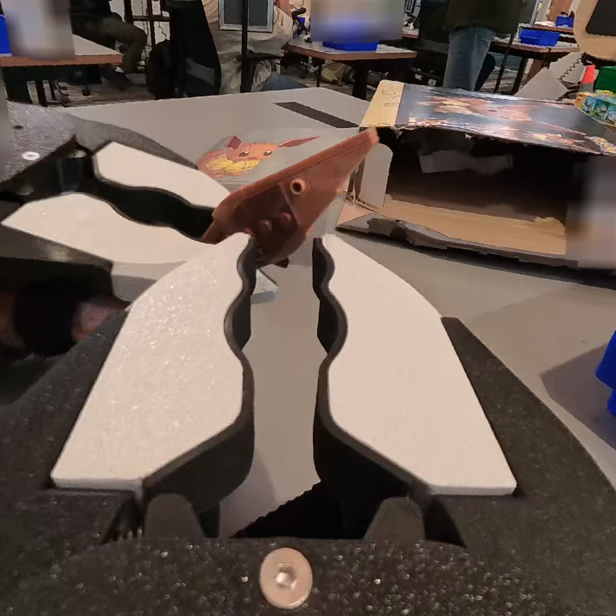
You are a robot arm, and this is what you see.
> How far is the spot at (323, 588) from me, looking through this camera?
5 cm.
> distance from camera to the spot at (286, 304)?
31 cm.
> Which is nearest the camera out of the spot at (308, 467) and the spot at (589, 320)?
The spot at (308, 467).
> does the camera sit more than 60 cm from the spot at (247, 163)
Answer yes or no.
No.
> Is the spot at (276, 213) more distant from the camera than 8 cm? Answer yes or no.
Yes.
